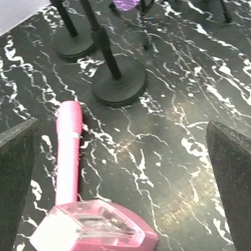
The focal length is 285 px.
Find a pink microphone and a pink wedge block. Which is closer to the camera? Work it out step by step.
Pink microphone: at (69, 148), depth ≈ 46.1 cm
Pink wedge block: at (92, 235), depth ≈ 25.7 cm
Depths: 25.7 < 46.1
Closer: pink wedge block
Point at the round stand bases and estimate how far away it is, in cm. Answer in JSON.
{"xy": [118, 84], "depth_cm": 52.5}
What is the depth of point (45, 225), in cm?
24.2
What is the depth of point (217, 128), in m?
0.135
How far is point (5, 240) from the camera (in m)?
0.107
